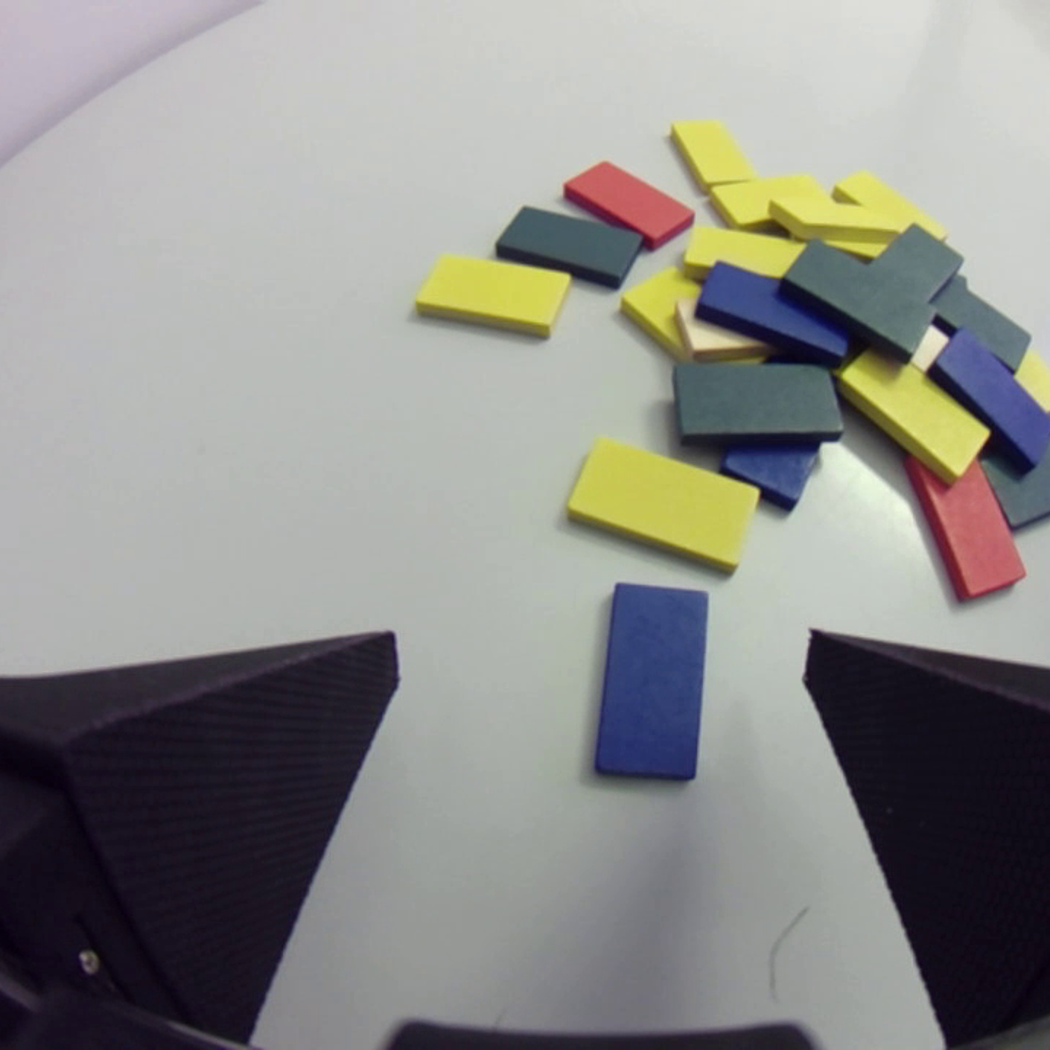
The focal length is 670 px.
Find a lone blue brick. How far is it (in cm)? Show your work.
Pixel: (652, 680)
Opposite edges: (603, 678), (701, 687)
Size in pixels = √((701 - 603)² + (687 - 678)²) = 98 px
Real size ≈ 2.1 cm
Depth = focal length · real size / size in pixels = 670 · 2.1 / 98 = 14.4 cm
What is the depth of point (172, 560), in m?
0.150
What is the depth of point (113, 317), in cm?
19.2
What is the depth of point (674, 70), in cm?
26.2
